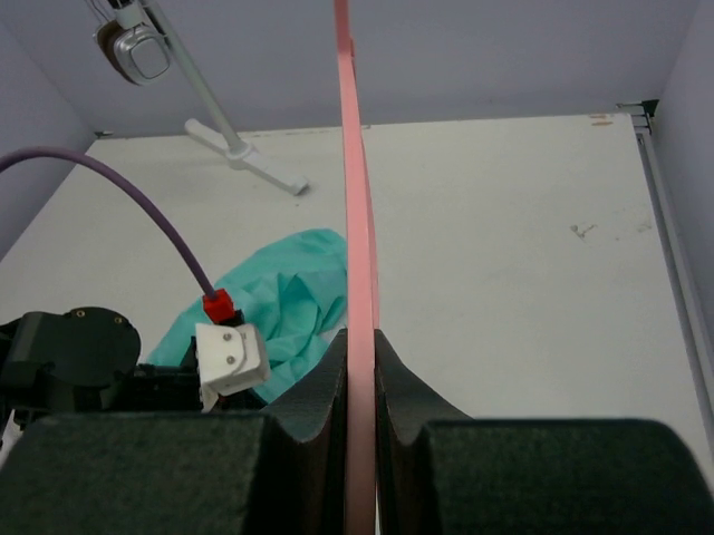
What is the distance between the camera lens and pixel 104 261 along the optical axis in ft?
2.495

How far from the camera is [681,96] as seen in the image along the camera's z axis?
653 millimetres

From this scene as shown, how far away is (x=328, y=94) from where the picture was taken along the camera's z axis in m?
0.844

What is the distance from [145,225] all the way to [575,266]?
2.350ft

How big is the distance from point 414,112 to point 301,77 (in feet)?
0.732

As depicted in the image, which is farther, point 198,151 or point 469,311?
point 198,151

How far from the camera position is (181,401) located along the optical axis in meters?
0.342

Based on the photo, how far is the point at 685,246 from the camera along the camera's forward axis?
0.587 metres

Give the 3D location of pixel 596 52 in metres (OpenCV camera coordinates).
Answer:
(0.368, -0.354, 0.692)

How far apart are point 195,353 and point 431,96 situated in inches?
25.51

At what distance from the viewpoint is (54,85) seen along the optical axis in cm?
94.8

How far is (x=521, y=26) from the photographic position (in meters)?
0.679

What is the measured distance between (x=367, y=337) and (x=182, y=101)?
97.7 cm

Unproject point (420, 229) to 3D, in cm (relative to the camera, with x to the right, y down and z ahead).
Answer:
(8.2, -6.8, 66.3)

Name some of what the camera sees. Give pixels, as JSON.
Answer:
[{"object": "hanger", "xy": [357, 201]}]

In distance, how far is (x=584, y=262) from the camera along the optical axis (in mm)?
574

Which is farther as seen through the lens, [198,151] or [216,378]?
[198,151]

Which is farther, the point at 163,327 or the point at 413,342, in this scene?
the point at 163,327
